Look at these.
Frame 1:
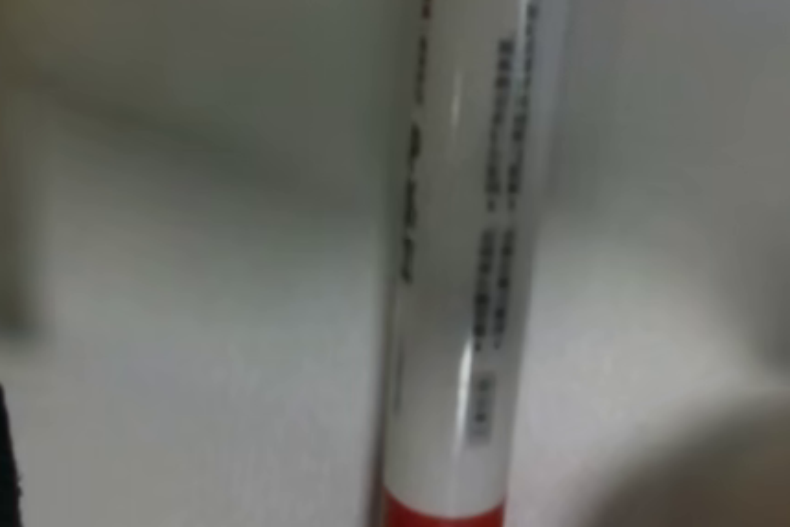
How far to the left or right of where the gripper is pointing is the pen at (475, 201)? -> Right by 3 mm
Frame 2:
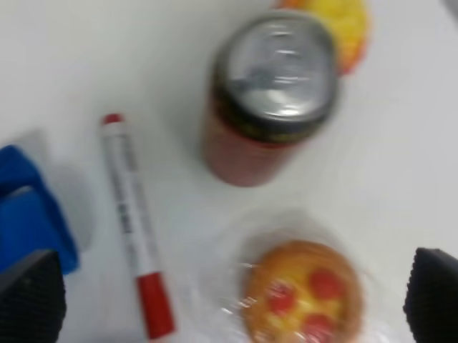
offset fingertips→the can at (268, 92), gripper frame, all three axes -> Right by 13 mm; up by 36 mm; forward by 85 mm
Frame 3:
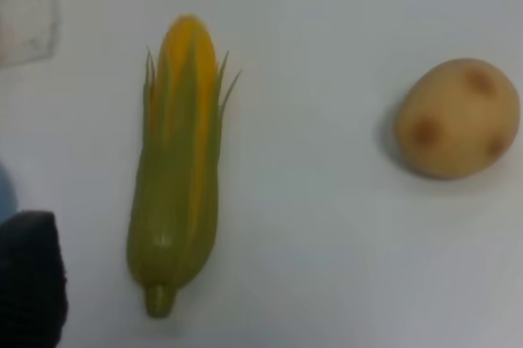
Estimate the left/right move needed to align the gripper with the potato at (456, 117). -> Right by 67 mm
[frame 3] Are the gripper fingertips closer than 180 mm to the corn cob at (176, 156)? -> Nope
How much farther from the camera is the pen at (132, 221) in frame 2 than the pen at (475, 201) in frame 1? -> 141 mm
